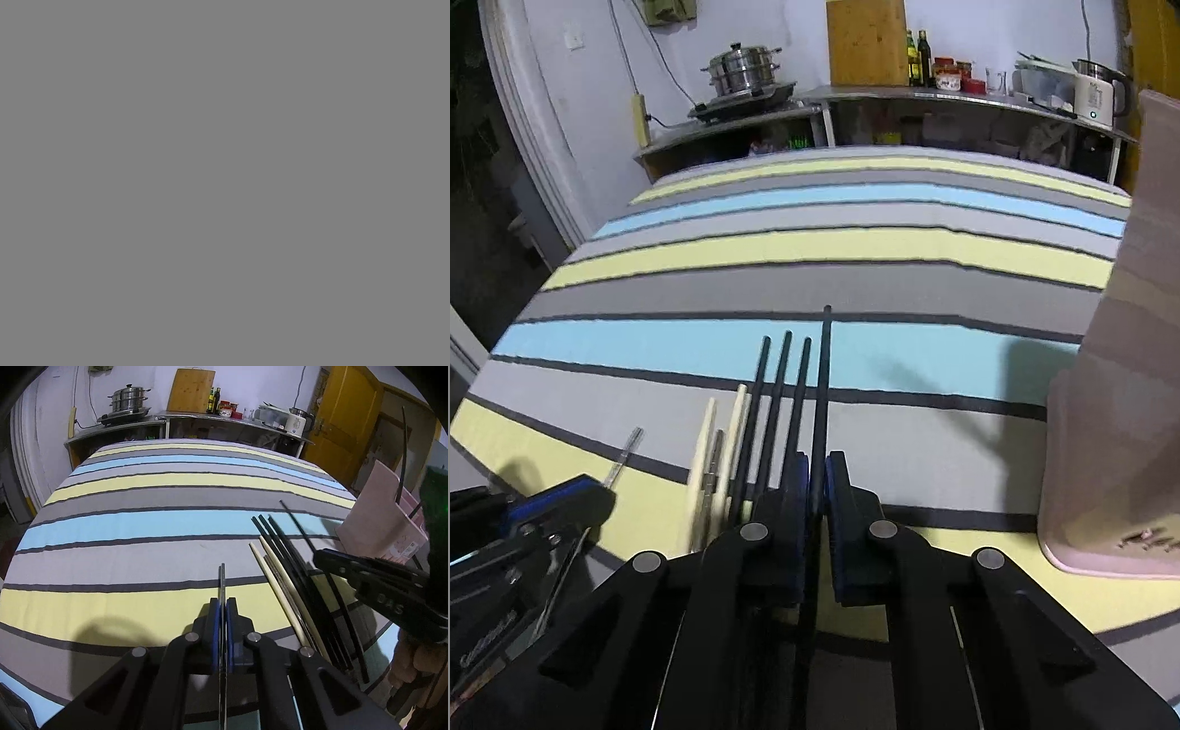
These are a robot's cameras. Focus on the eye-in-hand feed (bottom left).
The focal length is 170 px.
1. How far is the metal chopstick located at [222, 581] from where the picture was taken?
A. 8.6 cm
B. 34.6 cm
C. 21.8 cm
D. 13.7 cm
D. 13.7 cm
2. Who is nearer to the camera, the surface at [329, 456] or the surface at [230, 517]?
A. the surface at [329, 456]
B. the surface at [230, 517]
B. the surface at [230, 517]
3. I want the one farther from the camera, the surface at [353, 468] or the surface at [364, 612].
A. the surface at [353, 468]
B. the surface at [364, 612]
A. the surface at [353, 468]
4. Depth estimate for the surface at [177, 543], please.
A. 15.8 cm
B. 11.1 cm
A. 15.8 cm
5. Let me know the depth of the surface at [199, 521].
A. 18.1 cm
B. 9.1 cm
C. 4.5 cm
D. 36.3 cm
A. 18.1 cm
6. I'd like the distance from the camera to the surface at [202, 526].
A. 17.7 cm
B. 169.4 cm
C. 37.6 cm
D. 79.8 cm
A. 17.7 cm
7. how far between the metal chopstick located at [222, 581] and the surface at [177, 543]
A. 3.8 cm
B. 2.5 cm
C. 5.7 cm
C. 5.7 cm
